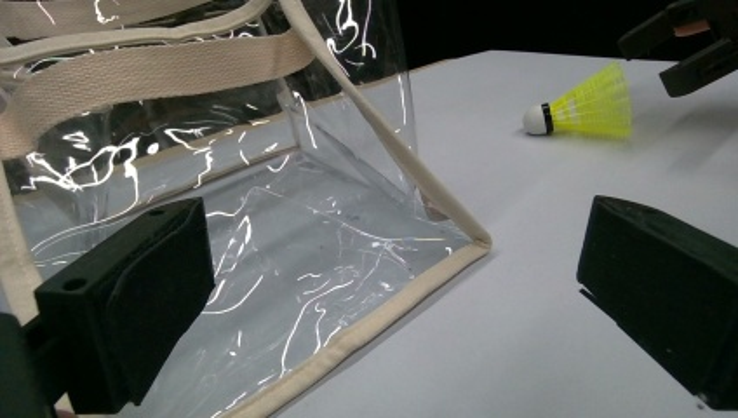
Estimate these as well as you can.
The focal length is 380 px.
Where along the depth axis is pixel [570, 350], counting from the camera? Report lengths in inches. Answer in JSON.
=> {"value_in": 6.4}
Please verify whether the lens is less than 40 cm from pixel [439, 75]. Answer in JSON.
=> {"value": false}
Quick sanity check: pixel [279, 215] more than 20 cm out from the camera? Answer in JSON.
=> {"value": true}
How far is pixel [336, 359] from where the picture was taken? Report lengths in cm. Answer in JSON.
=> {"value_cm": 16.8}
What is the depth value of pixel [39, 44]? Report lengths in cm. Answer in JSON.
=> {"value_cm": 18.3}
